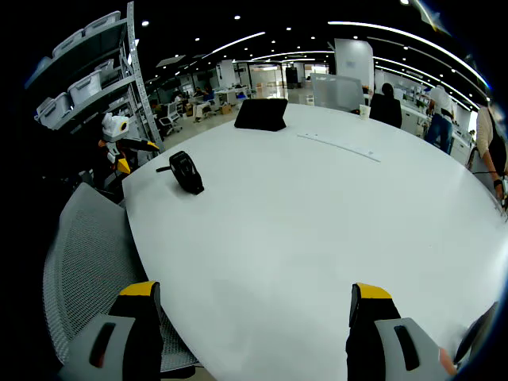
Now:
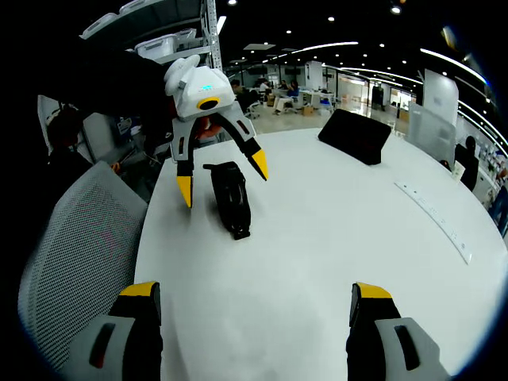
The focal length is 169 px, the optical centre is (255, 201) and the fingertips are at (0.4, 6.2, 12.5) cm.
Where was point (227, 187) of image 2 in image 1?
[182, 161]
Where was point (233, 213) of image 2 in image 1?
[191, 177]
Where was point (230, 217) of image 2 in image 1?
[189, 185]
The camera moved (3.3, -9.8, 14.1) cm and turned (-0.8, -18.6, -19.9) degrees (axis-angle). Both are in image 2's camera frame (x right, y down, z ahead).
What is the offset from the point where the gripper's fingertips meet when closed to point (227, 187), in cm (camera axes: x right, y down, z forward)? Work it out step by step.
Match in image 1: (182, 161)
Lens distortion: too large to triangulate
Depth by eye: about 23.7 cm
Right of the camera = (x - centre x) * depth / focal length = (227 - 255) * 23.7 / 169 = -3.9 cm
Down from the camera = (y - centre y) * depth / focal length = (187 - 201) * 23.7 / 169 = -2.0 cm
Offset = (right, down, depth) - fingertips = (-3.9, -2.0, 23.7) - (0.4, 6.2, 12.5) = (-4.3, -8.2, 11.2) cm
Between the fingers? no
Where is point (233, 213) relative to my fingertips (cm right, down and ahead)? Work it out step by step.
Match in image 1: (191, 177)
Lens distortion: too large to triangulate
Depth by eye: about 23.7 cm
Right of the camera = (x - centre x) * depth / focal length = (233 - 255) * 23.7 / 169 = -3.1 cm
Down from the camera = (y - centre y) * depth / focal length = (213 - 201) * 23.7 / 169 = 1.7 cm
Offset = (right, down, depth) - fingertips = (-3.1, 1.7, 23.7) - (0.4, 6.2, 12.5) = (-3.5, -4.5, 11.2) cm
Between the fingers? no
